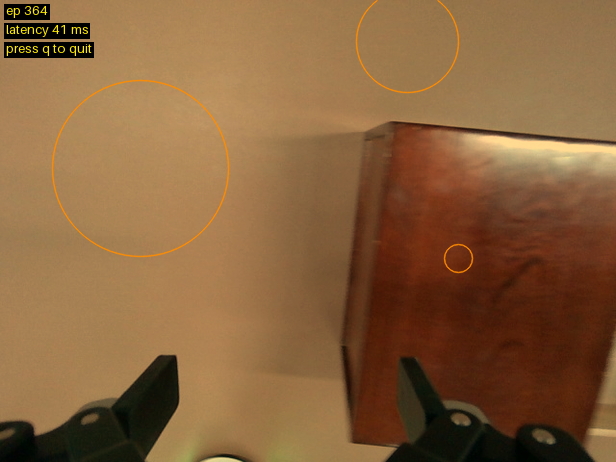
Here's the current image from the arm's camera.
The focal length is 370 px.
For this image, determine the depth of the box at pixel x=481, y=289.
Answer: 36.9 centimeters
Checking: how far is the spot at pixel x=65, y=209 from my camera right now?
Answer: 58.5 centimeters
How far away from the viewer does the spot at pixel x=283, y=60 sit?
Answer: 52.9 centimeters
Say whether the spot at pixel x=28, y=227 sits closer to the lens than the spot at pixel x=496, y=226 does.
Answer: no
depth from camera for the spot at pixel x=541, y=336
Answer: 37.8 centimeters
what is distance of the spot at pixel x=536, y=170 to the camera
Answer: 34.3 centimeters
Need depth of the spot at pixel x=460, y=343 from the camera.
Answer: 38.2 centimeters
